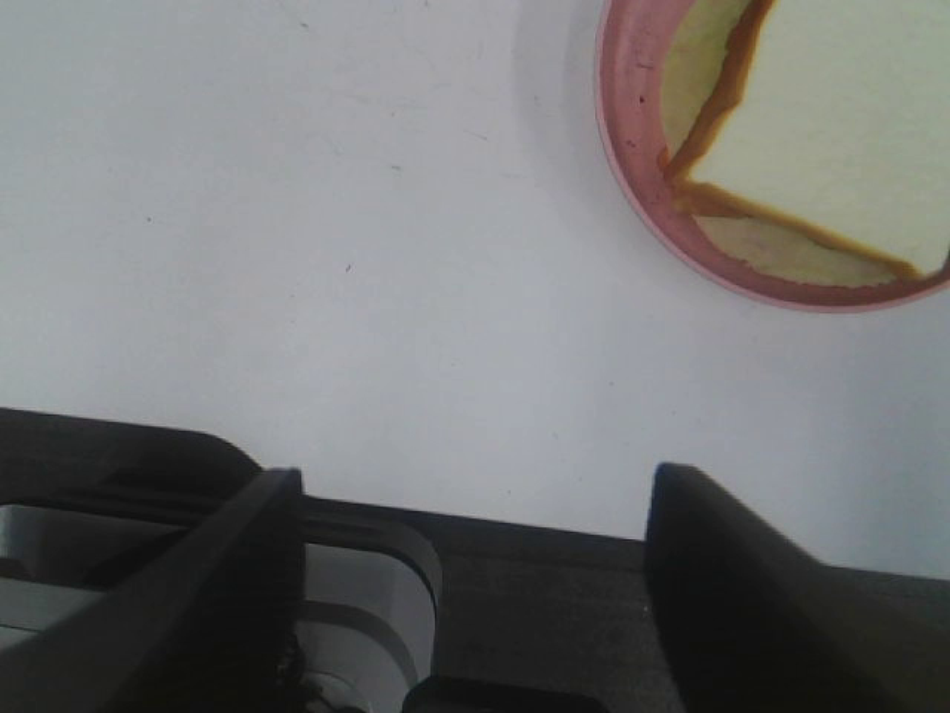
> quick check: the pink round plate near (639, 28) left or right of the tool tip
Should be right.
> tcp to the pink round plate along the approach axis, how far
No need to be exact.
Approx. 28 centimeters.
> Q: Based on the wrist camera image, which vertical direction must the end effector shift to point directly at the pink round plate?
Camera frame says up.
